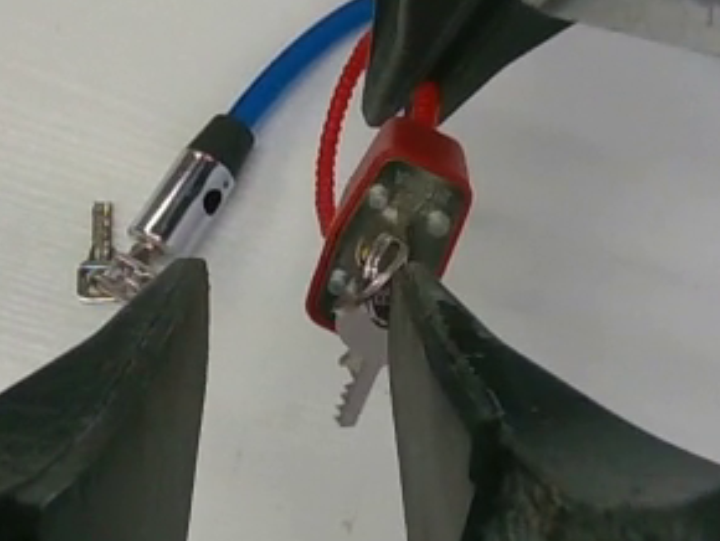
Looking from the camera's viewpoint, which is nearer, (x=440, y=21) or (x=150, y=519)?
(x=150, y=519)

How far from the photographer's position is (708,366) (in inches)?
16.46

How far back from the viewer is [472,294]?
1.321 ft

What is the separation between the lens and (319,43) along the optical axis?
1.333ft

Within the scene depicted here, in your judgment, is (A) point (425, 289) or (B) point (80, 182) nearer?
(A) point (425, 289)

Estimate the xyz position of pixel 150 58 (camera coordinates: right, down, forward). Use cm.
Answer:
(-8.8, -8.9, 39.8)

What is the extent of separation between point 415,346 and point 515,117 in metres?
0.329

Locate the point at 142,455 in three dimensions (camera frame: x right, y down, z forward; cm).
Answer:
(-2.0, 1.7, 9.1)

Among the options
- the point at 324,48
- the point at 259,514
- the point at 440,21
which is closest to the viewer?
the point at 440,21

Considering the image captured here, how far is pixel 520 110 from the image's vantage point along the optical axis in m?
0.430

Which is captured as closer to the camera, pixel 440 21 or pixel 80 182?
pixel 440 21

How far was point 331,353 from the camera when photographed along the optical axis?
15.09 inches

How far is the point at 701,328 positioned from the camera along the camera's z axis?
422mm

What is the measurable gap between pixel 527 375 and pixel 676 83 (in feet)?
1.270

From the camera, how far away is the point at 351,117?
408mm

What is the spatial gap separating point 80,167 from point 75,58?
4.9 cm

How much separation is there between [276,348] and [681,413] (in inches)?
6.58

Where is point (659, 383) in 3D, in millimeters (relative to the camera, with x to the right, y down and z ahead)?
(121, 45, 411)

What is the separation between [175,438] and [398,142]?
0.233 ft

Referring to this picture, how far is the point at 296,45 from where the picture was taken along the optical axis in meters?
0.402

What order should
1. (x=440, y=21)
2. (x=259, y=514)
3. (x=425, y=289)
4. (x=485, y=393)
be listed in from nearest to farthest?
(x=485, y=393) < (x=425, y=289) < (x=440, y=21) < (x=259, y=514)

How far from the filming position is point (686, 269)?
428mm
